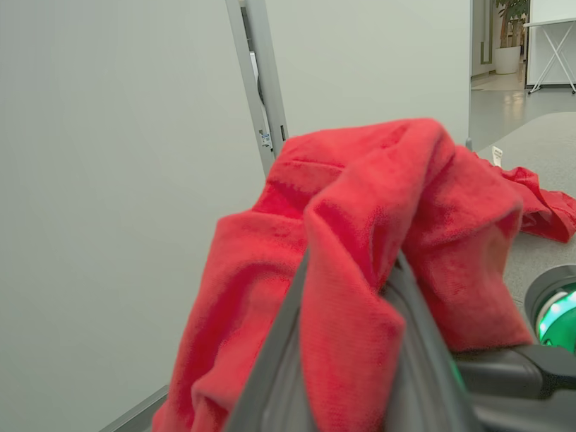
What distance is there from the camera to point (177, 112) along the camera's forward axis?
600mm

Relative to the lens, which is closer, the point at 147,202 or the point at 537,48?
the point at 147,202

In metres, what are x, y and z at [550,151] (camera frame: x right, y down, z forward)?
(0.544, -0.134, 0.639)

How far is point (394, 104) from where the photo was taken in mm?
939

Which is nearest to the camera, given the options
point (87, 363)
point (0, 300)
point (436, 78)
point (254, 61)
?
point (0, 300)

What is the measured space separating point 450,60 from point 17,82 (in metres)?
1.12

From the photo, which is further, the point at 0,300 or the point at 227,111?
the point at 227,111

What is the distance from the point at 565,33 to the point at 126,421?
3856 millimetres

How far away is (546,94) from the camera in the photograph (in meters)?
2.86

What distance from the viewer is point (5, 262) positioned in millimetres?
502

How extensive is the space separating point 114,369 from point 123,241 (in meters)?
0.22

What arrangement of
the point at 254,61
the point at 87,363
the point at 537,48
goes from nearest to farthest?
the point at 87,363, the point at 254,61, the point at 537,48

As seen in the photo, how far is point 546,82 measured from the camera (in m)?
2.87

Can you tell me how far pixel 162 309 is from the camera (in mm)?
656

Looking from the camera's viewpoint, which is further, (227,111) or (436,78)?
(436,78)

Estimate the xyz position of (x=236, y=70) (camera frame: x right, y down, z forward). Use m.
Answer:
(-0.094, -0.269, 0.648)

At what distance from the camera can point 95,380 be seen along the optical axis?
0.61 metres

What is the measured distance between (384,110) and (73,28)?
70.0cm

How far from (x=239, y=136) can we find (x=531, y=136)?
67.8 centimetres

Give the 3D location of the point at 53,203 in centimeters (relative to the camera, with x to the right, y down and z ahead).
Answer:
(-32.0, -1.8, 52.2)

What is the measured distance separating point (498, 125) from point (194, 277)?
2.58 meters

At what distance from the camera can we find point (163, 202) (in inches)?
24.30

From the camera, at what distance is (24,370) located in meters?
0.54
